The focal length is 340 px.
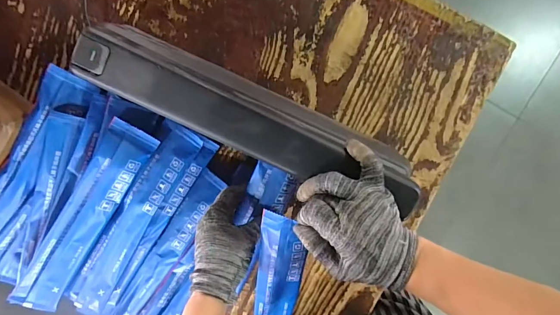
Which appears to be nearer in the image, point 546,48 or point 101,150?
point 101,150

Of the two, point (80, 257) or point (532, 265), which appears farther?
point (532, 265)

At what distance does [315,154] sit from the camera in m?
0.353

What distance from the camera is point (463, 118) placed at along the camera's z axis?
50.2cm

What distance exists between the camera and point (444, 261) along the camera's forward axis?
329 mm

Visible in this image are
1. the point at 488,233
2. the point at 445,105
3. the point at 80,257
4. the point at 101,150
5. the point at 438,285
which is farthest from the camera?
the point at 488,233

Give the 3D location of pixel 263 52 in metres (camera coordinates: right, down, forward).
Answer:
(-0.023, -0.143, 0.463)

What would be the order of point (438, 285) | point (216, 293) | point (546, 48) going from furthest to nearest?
1. point (546, 48)
2. point (216, 293)
3. point (438, 285)

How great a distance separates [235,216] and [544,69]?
4.189 feet

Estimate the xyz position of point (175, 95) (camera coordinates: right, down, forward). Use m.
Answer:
(-0.102, -0.061, 0.331)

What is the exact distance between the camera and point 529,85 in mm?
1221

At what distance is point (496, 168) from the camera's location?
129.8 cm

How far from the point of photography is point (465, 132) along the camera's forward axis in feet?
1.658

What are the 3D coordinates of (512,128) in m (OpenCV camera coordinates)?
(0.816, -0.105, 1.238)

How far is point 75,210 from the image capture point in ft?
1.363

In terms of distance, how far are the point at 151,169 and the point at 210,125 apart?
0.435ft

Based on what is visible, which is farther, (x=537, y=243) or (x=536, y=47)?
(x=537, y=243)

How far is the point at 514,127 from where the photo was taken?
4.067 feet

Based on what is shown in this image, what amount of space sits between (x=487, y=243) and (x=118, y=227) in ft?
4.604

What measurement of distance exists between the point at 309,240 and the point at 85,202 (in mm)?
276

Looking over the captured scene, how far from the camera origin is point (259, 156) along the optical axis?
0.353 meters

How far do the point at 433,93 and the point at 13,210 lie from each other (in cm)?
58.8

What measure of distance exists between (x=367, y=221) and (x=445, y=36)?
314mm
